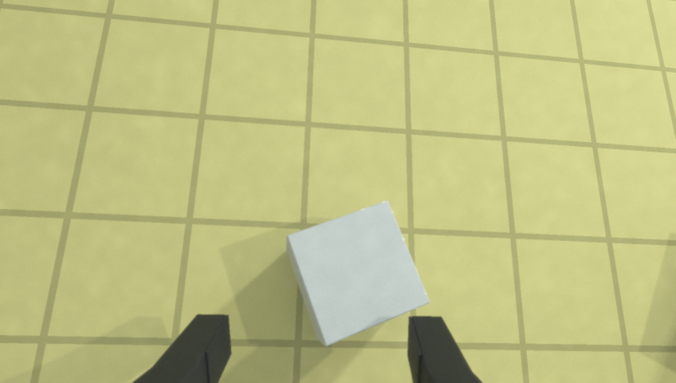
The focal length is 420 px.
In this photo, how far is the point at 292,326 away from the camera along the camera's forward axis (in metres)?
0.16

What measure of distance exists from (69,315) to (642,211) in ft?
0.81

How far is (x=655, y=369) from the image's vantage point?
0.574 ft

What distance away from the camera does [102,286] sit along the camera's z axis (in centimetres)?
15.8

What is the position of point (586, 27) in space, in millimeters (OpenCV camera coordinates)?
(130, -86, 219)

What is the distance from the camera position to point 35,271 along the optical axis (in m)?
0.16

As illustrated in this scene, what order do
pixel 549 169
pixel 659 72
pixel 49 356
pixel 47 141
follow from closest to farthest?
pixel 49 356
pixel 47 141
pixel 549 169
pixel 659 72

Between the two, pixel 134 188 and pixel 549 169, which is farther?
pixel 549 169

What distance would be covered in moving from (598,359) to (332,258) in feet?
0.41

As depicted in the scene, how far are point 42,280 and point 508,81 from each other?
0.22 metres

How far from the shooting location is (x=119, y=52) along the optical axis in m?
0.18

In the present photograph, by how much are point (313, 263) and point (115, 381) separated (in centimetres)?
8.6

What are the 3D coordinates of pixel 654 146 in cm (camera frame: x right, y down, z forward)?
(15.4, -2.2, 20.5)

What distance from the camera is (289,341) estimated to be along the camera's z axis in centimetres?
16.0

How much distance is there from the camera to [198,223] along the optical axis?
168mm

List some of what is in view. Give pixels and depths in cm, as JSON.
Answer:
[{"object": "cube", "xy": [355, 272], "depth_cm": 13.4}]

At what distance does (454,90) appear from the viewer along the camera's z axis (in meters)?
0.20

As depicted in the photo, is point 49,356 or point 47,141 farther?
point 47,141
